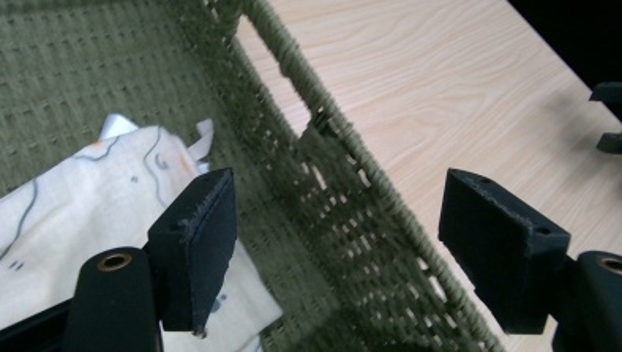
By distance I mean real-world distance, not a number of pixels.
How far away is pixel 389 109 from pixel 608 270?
29.1cm

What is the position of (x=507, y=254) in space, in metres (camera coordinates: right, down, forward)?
(0.043, 0.017, 0.074)

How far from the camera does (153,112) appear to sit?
25.0 cm

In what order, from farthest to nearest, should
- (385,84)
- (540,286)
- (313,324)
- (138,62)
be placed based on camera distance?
(385,84)
(138,62)
(313,324)
(540,286)

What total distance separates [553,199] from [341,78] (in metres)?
0.263

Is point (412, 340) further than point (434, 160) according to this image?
No

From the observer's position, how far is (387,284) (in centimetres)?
17.6

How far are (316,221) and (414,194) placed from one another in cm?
12.5

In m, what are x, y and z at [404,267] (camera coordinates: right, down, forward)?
(0.043, 0.042, 0.158)

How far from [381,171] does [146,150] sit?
0.150 m

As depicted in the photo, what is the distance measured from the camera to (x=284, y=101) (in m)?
0.300

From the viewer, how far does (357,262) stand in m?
0.195

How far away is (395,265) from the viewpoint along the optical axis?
6.46 inches

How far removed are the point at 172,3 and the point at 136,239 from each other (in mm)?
201

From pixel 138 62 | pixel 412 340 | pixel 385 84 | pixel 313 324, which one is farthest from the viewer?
pixel 385 84

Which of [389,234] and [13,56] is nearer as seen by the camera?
[389,234]

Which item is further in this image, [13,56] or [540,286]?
[13,56]

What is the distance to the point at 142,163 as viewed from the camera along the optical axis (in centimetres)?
21.0

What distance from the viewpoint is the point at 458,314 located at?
14.1 centimetres

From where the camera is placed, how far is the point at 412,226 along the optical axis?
14.4cm

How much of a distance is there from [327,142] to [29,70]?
221 mm

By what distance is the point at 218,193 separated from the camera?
0.087 m

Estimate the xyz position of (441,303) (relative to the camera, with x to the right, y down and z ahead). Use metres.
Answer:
(0.056, 0.054, 0.147)
